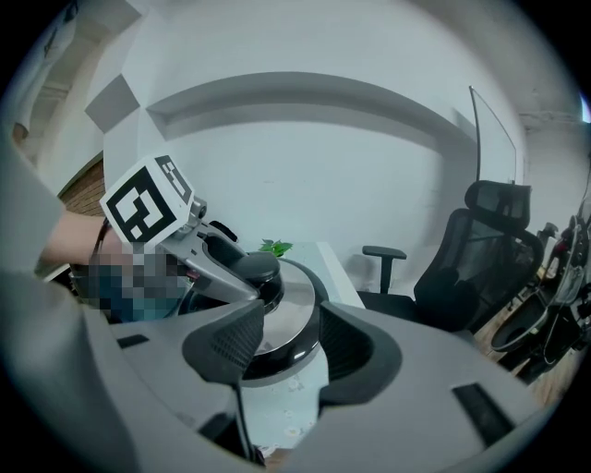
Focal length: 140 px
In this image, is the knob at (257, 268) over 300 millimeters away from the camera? No.
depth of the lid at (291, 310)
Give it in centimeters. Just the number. 16.1
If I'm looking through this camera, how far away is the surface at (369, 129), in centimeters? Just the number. 56.1
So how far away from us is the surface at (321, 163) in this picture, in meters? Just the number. 0.614
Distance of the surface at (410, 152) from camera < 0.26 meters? No.
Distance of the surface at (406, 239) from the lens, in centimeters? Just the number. 78.3
